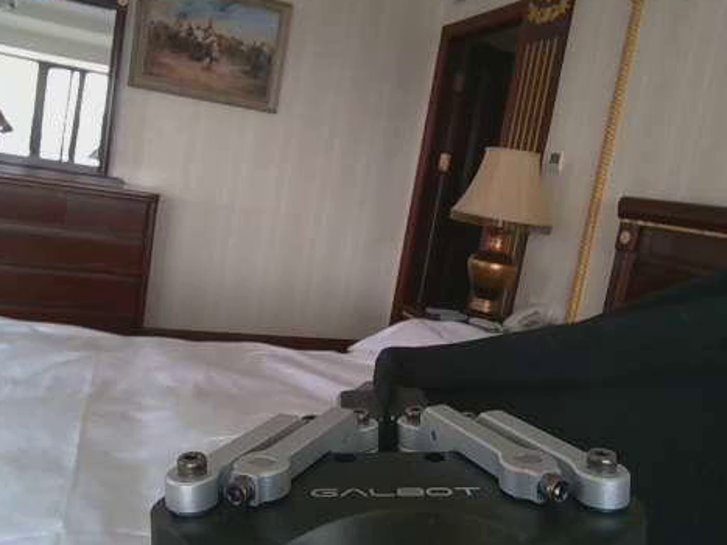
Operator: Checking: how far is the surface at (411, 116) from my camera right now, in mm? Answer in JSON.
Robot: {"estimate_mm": 3765}
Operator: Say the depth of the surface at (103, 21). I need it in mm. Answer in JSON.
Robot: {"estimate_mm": 2956}
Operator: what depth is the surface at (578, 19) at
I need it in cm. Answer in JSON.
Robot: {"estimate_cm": 264.1}
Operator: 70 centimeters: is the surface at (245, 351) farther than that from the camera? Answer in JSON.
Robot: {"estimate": true}
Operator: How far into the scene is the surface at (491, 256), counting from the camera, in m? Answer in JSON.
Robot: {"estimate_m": 2.615}
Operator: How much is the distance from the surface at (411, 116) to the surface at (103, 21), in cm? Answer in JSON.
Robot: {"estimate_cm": 180.0}
